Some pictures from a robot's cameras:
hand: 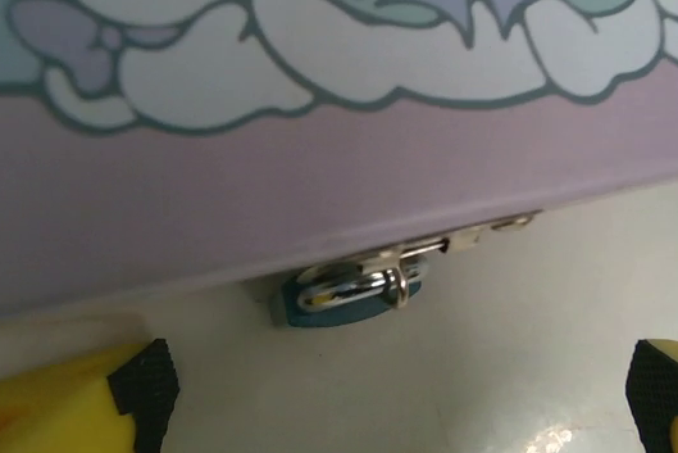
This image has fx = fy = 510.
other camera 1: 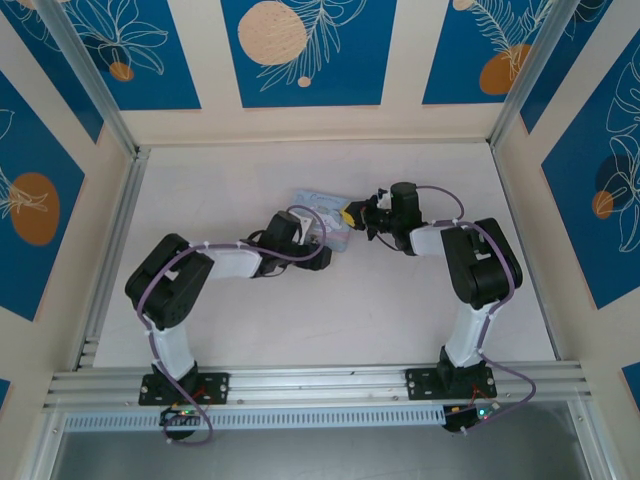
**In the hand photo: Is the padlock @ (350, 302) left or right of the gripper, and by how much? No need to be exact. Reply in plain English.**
1 cm left, approximately.

